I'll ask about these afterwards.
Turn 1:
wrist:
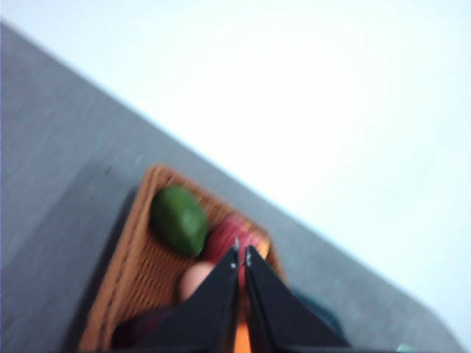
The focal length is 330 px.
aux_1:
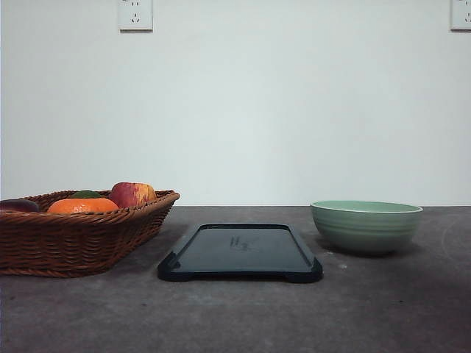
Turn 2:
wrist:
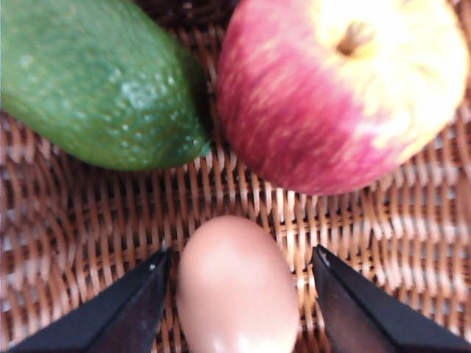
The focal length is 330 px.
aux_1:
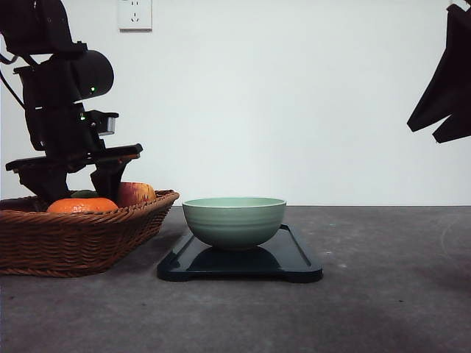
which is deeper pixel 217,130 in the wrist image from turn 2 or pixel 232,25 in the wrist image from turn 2 Pixel 217,130 in the wrist image from turn 2 is farther.
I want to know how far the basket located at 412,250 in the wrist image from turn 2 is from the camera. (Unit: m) It's roughly 0.14 metres from the lens.
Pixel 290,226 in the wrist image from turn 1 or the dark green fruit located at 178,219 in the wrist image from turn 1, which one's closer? The dark green fruit located at 178,219 in the wrist image from turn 1, it seems.
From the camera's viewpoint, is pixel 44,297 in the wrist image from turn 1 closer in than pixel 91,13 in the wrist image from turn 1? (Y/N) Y
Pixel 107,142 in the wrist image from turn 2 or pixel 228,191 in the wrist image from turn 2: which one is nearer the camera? Pixel 107,142 in the wrist image from turn 2 is the nearer one.
